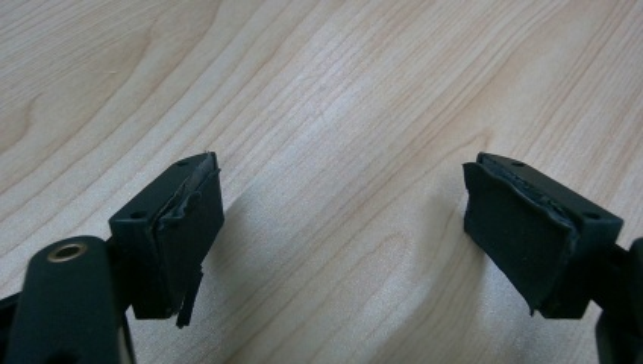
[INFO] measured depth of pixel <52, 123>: 0.117 m
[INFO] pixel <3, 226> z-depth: 0.101 m
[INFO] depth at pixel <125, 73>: 0.127 m
